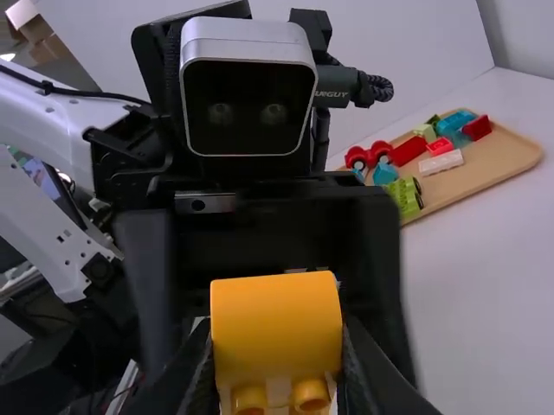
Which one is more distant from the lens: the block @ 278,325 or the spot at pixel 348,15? It would be the spot at pixel 348,15.
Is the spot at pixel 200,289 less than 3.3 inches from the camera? no
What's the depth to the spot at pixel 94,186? Around 240 millimetres.
